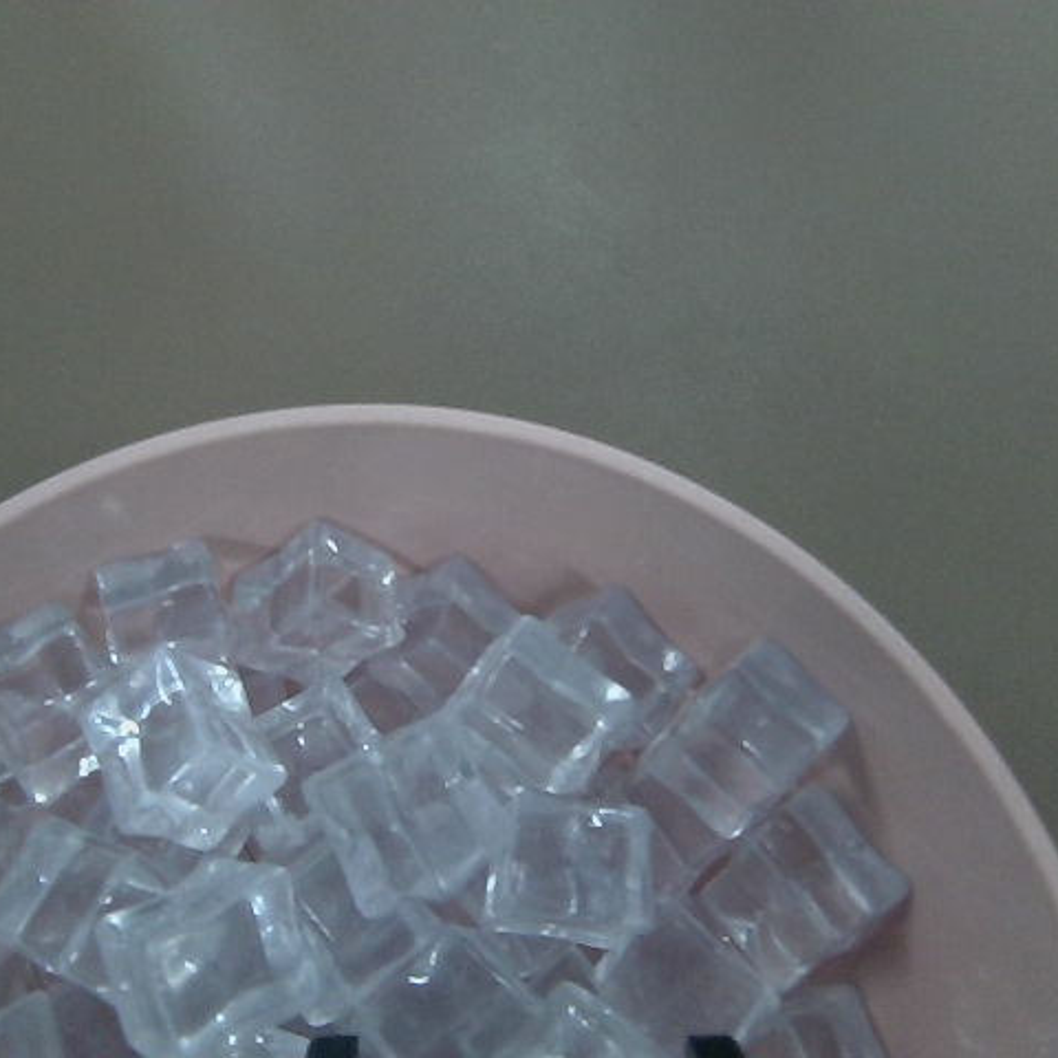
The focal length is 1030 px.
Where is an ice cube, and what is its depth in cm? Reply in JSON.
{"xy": [805, 891], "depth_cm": 17.2}
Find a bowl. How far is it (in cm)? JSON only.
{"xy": [990, 968], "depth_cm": 16.2}
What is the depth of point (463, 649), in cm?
19.0
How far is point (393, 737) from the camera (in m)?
0.182
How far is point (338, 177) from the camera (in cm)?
30.7
